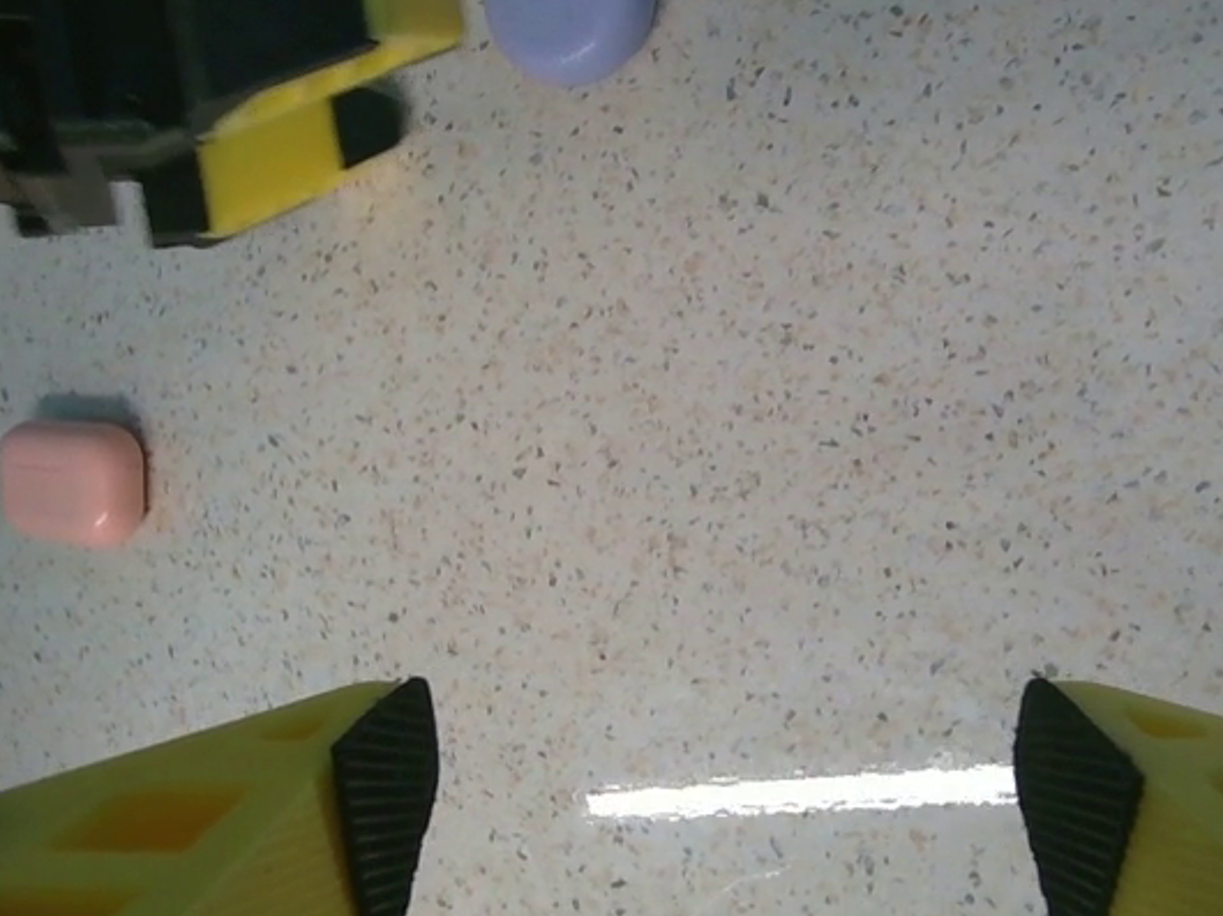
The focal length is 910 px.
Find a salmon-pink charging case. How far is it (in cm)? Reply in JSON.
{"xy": [72, 476], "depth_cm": 31.6}
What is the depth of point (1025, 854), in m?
0.235
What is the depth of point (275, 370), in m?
0.307
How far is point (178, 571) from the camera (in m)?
0.329
